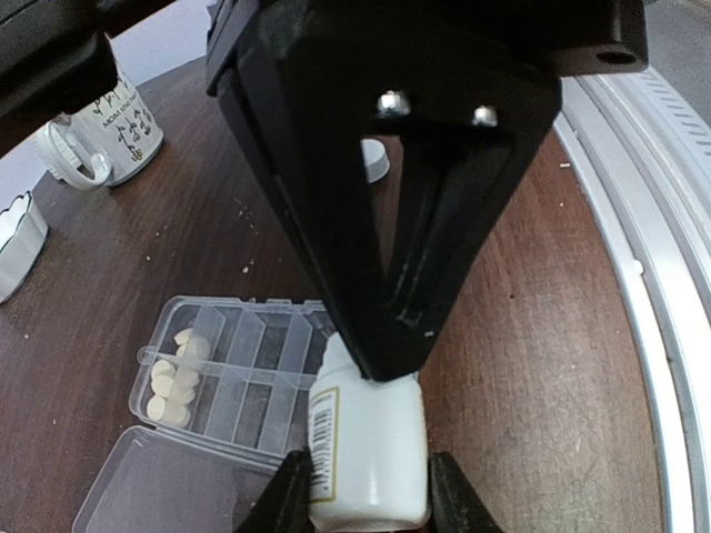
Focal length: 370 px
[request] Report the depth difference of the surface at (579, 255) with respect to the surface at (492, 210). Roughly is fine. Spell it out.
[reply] Seventy-six millimetres
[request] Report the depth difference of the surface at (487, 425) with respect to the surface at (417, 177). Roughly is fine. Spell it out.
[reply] Thirty-two millimetres
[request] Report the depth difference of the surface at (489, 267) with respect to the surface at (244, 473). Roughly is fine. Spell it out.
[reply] Twenty-nine millimetres
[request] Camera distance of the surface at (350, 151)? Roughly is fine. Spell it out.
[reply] Fifty-five millimetres
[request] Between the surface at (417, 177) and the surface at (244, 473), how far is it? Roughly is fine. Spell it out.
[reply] One hundred twenty-nine millimetres
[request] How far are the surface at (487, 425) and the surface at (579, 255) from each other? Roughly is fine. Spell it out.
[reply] Eighty-nine millimetres
